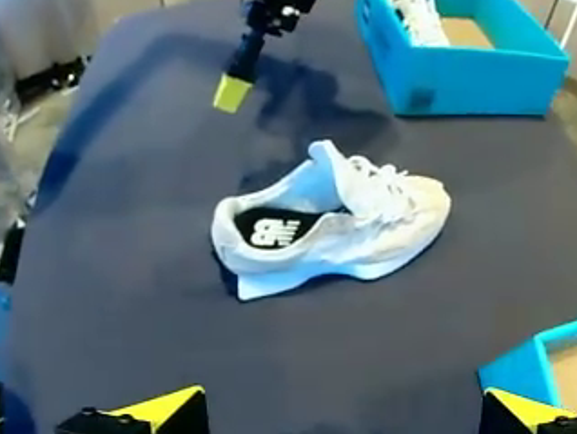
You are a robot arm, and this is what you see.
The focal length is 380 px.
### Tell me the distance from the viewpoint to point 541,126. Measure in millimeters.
Point 541,126 sits about 575mm away.

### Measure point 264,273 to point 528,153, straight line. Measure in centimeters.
~47.1cm

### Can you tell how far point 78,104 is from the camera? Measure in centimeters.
About 71.4cm.

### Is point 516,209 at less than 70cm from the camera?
Yes.

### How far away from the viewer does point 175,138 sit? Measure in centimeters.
It's roughly 61.1cm from the lens.

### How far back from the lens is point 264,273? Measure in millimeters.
Somewhere near 421mm.

